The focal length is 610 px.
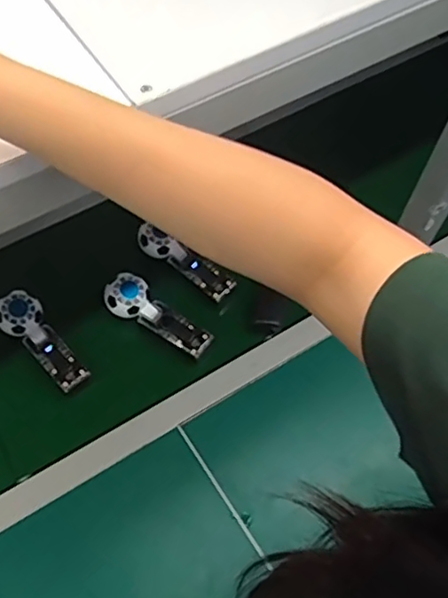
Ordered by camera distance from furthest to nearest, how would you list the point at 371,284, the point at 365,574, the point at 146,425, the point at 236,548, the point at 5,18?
the point at 146,425, the point at 236,548, the point at 5,18, the point at 371,284, the point at 365,574

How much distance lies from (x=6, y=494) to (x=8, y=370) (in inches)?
6.84

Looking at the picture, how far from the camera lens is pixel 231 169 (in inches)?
13.70

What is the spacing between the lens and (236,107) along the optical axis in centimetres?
84.1

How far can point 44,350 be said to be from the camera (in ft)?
2.79

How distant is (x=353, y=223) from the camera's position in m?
0.36

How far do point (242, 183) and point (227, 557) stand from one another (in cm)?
55.9

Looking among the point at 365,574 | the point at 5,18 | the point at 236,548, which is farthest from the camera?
the point at 236,548

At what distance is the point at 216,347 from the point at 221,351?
0.01 metres

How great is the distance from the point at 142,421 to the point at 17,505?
0.644ft

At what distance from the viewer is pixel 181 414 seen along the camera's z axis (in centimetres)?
84.1

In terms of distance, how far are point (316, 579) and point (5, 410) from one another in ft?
2.09

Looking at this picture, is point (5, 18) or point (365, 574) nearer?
point (365, 574)

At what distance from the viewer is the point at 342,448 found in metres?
0.83

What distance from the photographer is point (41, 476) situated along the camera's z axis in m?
0.80

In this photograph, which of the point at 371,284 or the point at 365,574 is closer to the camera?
the point at 365,574

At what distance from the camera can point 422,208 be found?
0.79 m

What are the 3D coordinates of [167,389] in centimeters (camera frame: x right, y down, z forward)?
(-8.1, 12.9, 85.8)

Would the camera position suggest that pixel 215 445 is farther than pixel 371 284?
Yes

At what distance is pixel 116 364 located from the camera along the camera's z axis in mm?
871

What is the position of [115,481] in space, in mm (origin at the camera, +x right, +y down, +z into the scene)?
(-146, 244, 801)

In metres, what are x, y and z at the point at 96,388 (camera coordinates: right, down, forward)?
(-0.183, 0.128, 0.858)

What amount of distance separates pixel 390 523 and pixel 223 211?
19.3 cm
